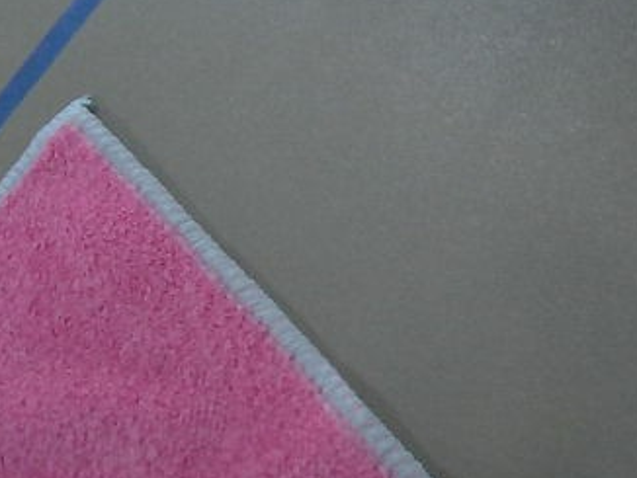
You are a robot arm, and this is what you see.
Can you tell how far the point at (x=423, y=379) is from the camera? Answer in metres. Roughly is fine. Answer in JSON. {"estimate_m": 0.20}
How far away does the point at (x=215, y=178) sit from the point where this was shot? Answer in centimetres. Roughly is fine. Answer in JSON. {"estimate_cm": 25}
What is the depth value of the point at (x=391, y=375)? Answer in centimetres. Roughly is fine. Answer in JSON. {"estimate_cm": 21}
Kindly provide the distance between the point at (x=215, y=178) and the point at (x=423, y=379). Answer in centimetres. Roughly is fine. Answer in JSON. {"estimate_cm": 8}
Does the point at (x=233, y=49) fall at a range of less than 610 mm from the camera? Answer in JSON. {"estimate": true}
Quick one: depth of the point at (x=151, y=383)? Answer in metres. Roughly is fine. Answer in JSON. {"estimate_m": 0.23}
